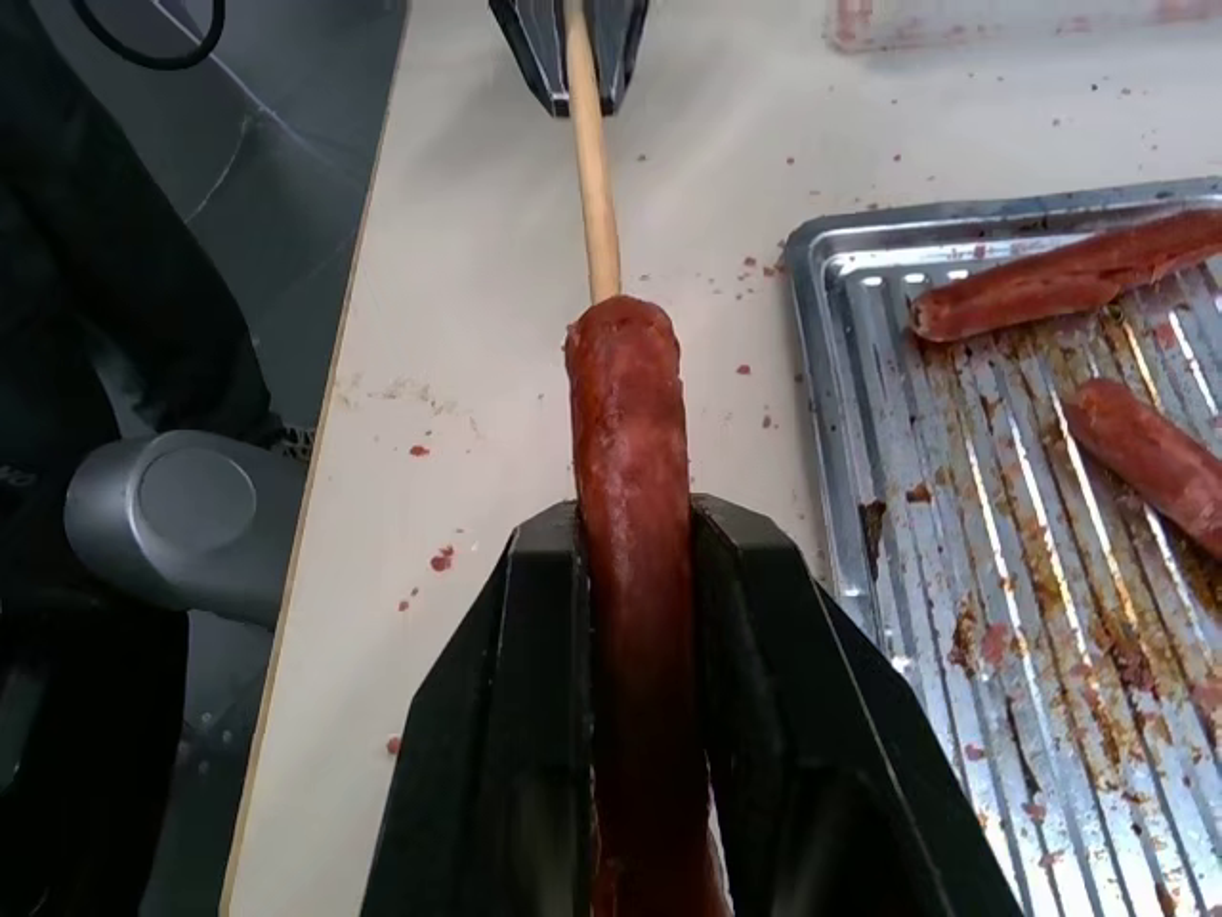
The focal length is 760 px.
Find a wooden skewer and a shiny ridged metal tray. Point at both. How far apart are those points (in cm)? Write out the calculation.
Wooden skewer: pixel (583, 77), depth ≈ 12.9 cm
Shiny ridged metal tray: pixel (1045, 612), depth ≈ 18.1 cm
Difference in the image plane ≈ 15.1 cm
Depth difference = 18.1 - 12.9 = 5.2 cm
Straight-line distance = sqrt(difference in the image plane^2 + depth difference^2) = sqrt(15.1^2 + 5.2^2) = 16.0 cm
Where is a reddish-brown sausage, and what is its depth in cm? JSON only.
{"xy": [621, 348], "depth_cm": 9.3}
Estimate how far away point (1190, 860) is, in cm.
15.4
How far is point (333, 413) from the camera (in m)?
0.233
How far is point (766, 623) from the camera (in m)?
0.066
